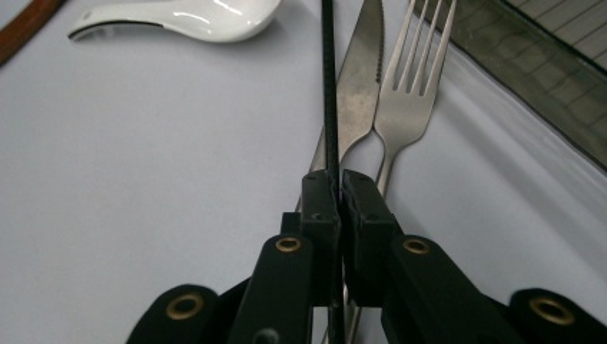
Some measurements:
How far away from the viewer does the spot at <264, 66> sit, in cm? 15.6 cm
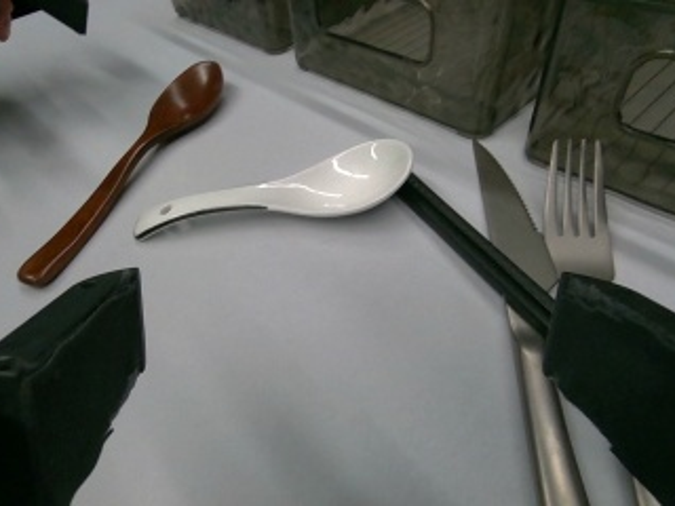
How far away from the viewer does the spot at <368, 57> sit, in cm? 26.2 cm
